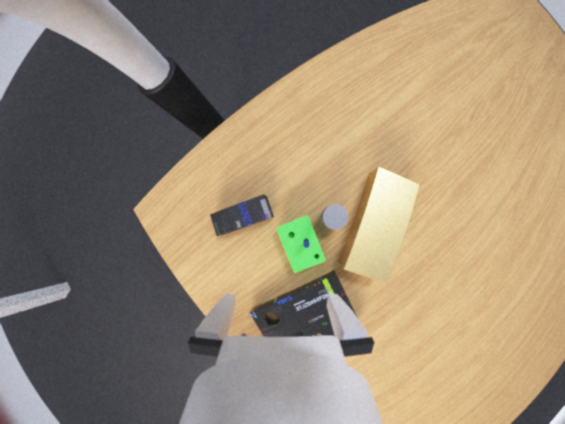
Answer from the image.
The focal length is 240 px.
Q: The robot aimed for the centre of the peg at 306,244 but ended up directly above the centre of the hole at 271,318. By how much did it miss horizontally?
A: 12.6 centimetres.
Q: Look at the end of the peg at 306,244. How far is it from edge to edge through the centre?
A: 0.8 centimetres.
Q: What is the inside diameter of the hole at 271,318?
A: 2.4 centimetres.
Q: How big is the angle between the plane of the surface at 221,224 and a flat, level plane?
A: 0 deg.
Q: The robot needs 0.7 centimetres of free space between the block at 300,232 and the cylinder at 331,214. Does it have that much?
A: Yes.
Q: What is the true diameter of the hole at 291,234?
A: 0.9 centimetres.
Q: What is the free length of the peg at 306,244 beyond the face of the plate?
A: 4.3 centimetres.
